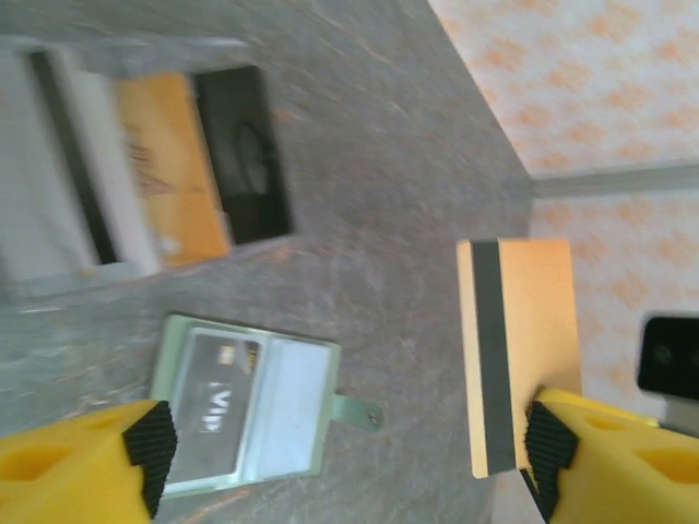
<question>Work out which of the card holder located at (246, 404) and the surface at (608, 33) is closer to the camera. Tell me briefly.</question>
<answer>The card holder located at (246, 404), it seems.</answer>
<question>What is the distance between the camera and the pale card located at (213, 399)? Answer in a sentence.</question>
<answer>It's about 0.273 meters away.</answer>
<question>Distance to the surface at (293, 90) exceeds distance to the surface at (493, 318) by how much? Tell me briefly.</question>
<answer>Roughly 0.163 meters.</answer>
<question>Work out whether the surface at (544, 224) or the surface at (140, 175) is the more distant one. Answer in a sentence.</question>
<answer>That's the surface at (544, 224).</answer>
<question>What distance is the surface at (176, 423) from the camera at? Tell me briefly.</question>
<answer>0.253 meters.</answer>
